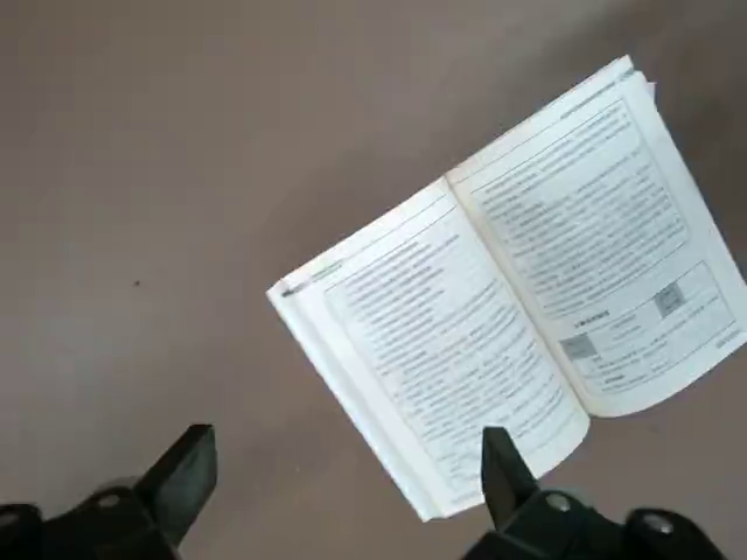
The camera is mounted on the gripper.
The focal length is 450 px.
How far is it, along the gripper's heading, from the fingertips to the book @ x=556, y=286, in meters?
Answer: The approach depth from the fingertips to the book @ x=556, y=286 is about 0.199 meters.
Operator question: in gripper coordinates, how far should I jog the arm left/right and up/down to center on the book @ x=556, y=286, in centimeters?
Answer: To center the book @ x=556, y=286 on the tool axis, the gripper moves 14.4 centimeters to the right and 2.6 centimeters up.
